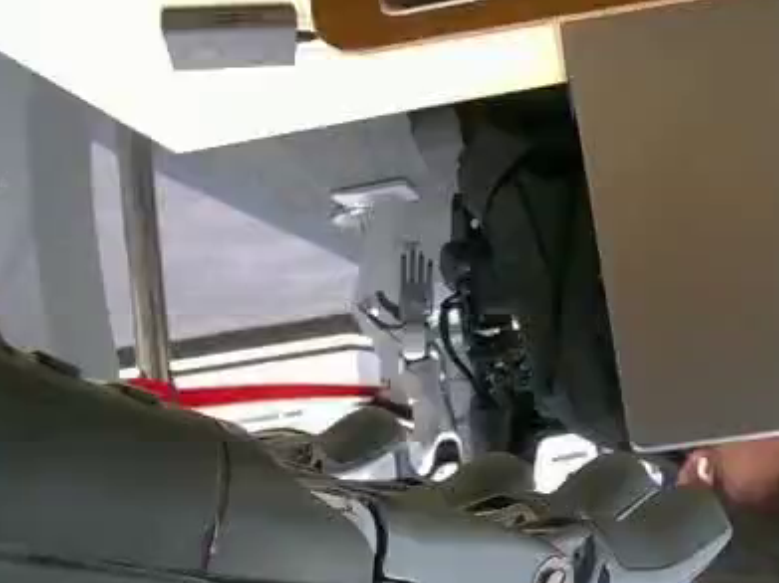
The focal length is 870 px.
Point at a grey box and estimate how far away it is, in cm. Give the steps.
Pixel: (228, 32)
Edge pixels: (164, 38), (297, 34)
Size in the image = √((297 − 164)² + (38 − 34)²) = 133 px
Actual size ≈ 6.7 cm
Depth = focal length × actual size / size in the image = 870 × 6.7 / 133 = 43.8 cm
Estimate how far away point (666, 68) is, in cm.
39.2
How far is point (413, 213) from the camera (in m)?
3.731
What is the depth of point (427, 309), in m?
2.089
